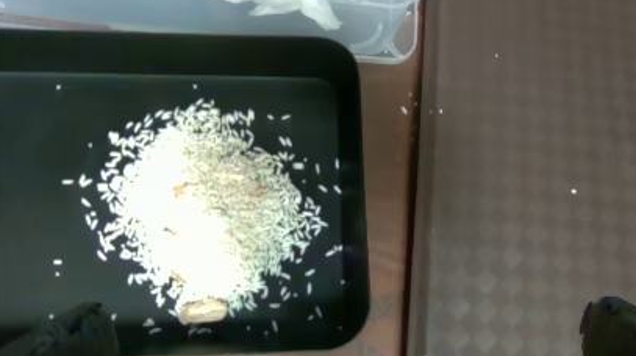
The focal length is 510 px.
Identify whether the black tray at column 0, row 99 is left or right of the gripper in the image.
left

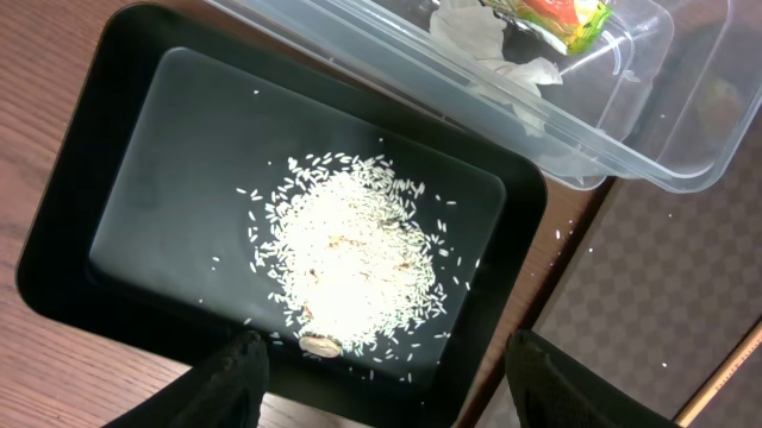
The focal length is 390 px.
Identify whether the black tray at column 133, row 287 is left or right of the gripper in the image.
left

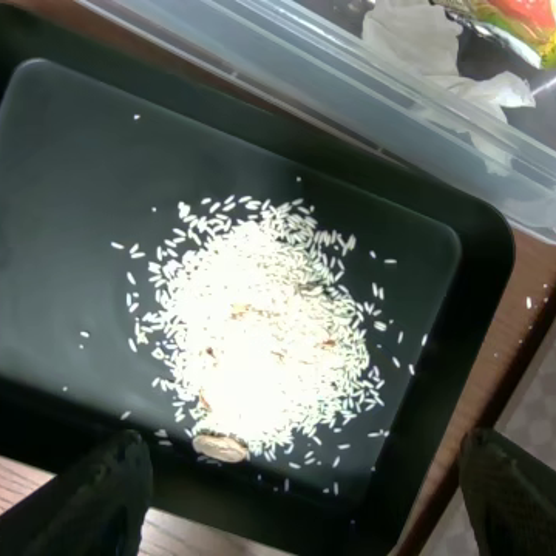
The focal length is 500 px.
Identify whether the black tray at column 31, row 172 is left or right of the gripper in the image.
left

